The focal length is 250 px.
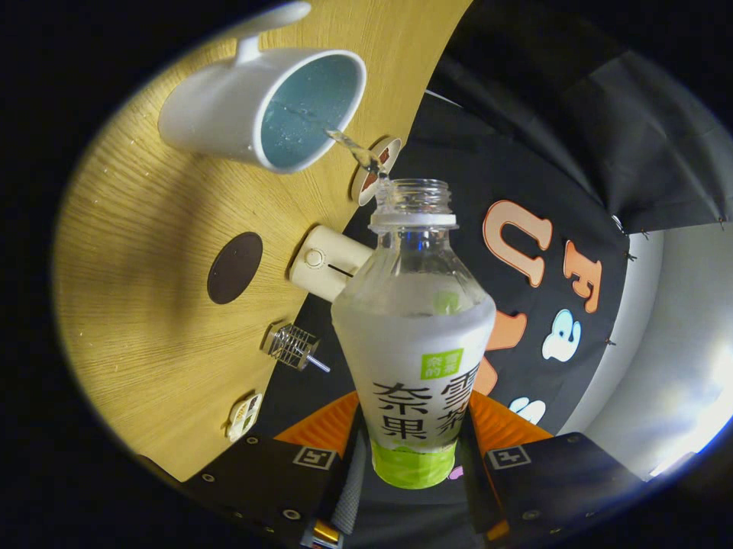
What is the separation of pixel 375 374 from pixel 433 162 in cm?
84.8

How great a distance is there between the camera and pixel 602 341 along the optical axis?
79.8 cm

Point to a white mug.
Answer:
(263, 107)

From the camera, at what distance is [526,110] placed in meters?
0.568

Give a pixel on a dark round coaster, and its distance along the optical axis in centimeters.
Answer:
[234,268], 25.6 centimeters

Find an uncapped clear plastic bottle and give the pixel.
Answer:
[412, 328]

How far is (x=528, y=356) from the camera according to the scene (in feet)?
2.315

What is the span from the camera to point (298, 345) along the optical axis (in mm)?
485

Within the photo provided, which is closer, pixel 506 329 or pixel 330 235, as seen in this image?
pixel 330 235

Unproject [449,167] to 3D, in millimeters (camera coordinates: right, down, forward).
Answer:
(264, -426, 751)

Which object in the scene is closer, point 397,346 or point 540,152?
point 397,346

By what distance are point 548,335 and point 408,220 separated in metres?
0.960

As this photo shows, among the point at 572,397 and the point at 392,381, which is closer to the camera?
the point at 392,381

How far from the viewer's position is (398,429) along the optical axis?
0.090 metres

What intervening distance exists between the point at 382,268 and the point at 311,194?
319 mm

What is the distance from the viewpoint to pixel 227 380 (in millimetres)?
343

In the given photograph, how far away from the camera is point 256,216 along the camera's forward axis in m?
0.248

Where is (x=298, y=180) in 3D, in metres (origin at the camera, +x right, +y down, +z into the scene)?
(-0.093, -0.139, 0.297)

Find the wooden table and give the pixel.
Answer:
[141, 320]

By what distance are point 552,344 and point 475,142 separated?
0.954 meters

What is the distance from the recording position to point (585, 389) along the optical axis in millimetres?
768
